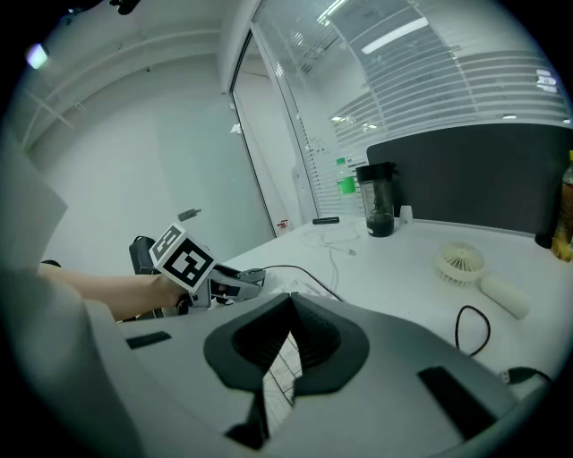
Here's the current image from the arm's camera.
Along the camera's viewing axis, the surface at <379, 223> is 320 millimetres out.
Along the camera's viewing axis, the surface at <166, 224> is 1025 millimetres out.
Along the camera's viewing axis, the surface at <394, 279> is 192 millimetres out.
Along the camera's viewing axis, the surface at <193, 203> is 1142 millimetres out.
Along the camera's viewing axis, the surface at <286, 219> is 1957 millimetres out.
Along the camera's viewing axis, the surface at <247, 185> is 1433 millimetres out.
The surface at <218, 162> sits 1238 millimetres from the camera.
